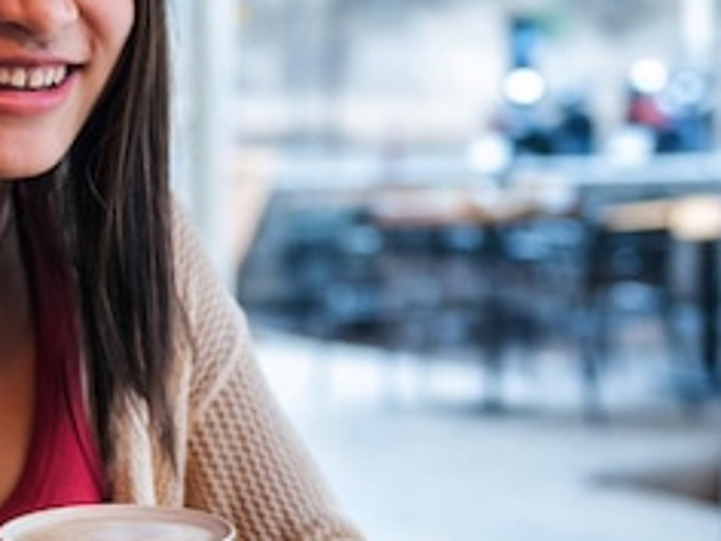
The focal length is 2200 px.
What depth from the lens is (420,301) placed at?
9033 mm

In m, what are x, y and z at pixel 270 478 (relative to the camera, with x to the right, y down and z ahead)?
(-0.07, 0.16, 1.69)

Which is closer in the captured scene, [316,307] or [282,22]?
[316,307]

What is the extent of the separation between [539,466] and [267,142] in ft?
13.7

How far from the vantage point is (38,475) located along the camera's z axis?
1569 millimetres

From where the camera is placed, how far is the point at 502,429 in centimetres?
787

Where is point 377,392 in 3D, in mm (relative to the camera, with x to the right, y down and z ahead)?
(66, 475, 8569)

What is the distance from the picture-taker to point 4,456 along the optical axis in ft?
5.23

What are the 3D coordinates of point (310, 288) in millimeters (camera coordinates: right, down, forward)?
(-211, 76, 9213)

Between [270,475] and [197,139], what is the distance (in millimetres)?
2760

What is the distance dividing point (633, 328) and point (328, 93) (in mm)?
2661

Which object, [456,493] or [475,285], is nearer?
[456,493]

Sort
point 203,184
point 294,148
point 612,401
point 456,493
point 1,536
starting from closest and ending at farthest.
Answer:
point 1,536
point 203,184
point 456,493
point 612,401
point 294,148

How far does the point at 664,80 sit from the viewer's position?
11.3 metres

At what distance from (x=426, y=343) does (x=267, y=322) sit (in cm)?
70

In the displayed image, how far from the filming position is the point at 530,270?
29.4ft

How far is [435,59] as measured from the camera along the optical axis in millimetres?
11980

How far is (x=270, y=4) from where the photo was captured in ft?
36.7

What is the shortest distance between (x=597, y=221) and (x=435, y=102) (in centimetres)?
337

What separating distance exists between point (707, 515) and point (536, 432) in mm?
1477

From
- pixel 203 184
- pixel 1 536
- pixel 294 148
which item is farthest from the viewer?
pixel 294 148

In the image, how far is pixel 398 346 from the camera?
903 cm
